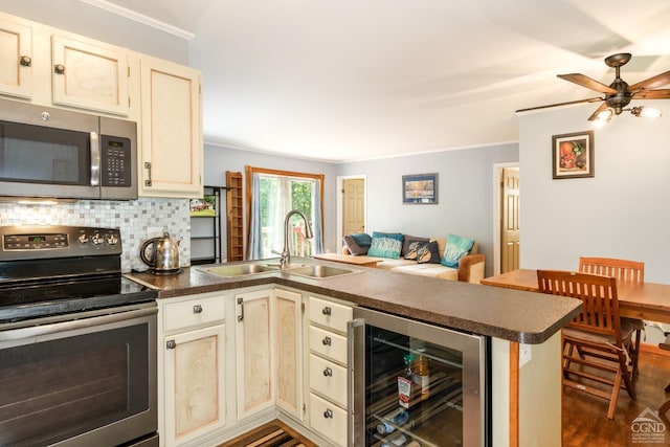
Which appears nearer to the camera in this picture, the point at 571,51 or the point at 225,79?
the point at 571,51

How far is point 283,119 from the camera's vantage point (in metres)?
4.33

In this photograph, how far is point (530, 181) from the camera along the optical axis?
3809 mm

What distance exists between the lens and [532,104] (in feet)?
12.0

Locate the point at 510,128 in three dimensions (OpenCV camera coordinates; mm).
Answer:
(2290, -1244, 4703)

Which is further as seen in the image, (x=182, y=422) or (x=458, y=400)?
(x=182, y=422)

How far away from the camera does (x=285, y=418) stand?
2113mm

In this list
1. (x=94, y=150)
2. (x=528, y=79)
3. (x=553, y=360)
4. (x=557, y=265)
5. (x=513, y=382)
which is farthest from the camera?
(x=557, y=265)

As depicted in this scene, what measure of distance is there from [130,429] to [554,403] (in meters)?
1.84

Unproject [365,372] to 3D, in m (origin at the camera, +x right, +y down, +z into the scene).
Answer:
(0.14, 0.67, 1.63)

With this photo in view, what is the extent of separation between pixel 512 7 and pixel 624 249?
8.40ft

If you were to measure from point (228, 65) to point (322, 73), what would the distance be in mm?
740

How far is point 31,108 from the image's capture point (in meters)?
1.63

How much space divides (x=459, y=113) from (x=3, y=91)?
3.81 m

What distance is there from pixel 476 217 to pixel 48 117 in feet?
18.2

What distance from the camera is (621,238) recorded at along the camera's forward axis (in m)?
3.31

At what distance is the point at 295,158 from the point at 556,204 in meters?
4.75

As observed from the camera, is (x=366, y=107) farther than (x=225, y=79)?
Yes

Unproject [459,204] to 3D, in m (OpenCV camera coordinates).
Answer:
(2.09, -0.32, 6.07)

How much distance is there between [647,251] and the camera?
320 centimetres

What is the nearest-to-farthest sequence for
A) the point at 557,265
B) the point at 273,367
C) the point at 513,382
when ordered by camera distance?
the point at 513,382 → the point at 273,367 → the point at 557,265

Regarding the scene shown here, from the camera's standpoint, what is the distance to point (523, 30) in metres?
2.23

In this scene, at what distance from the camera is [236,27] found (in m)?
2.23
